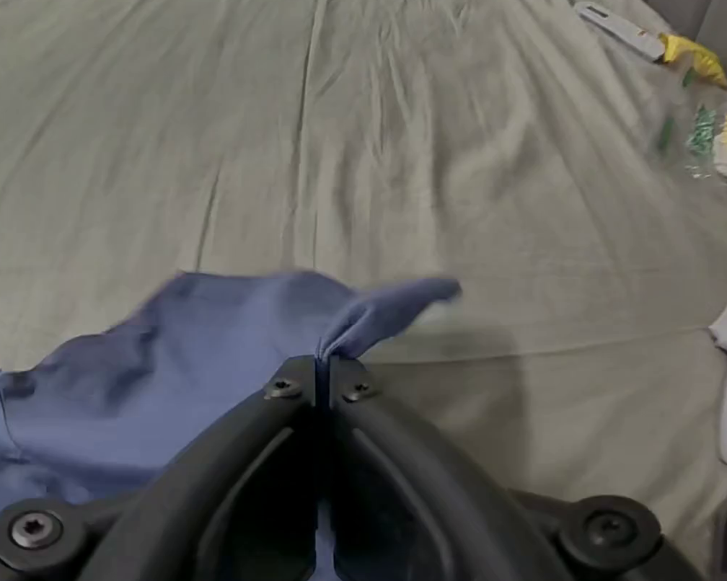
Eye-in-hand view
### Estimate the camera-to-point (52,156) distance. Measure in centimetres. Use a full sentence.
Point (52,156) lies at roughly 27.1cm from the camera.

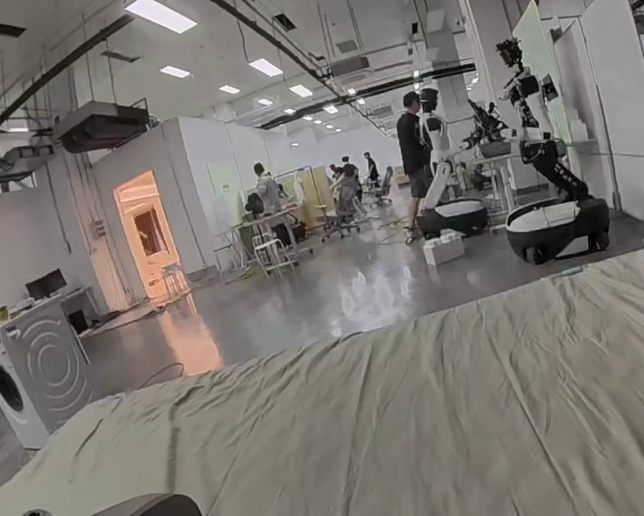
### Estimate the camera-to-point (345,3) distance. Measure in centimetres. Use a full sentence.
Point (345,3) lies at roughly 681.3cm from the camera.

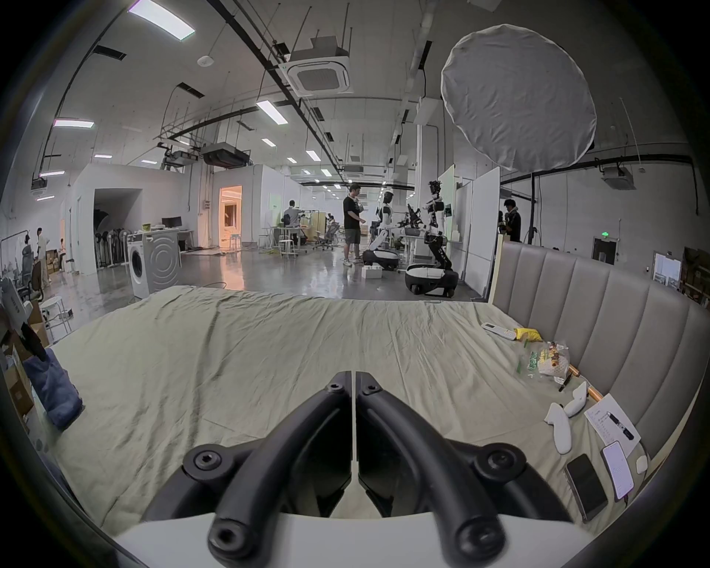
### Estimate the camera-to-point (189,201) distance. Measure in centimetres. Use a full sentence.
Point (189,201) lies at roughly 541.3cm from the camera.

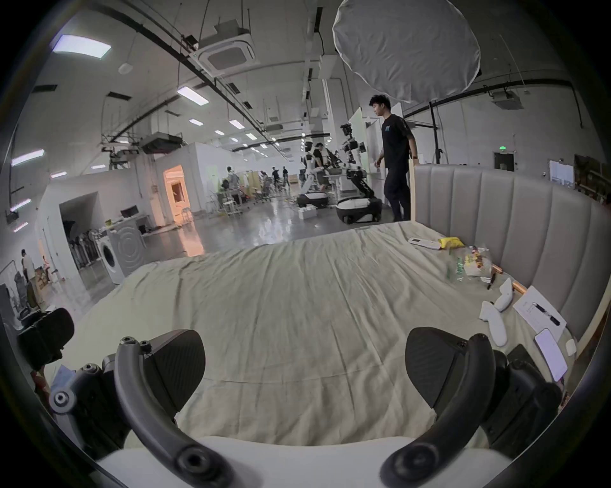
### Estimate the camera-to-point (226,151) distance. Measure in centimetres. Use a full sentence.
Point (226,151) lies at roughly 659.3cm from the camera.

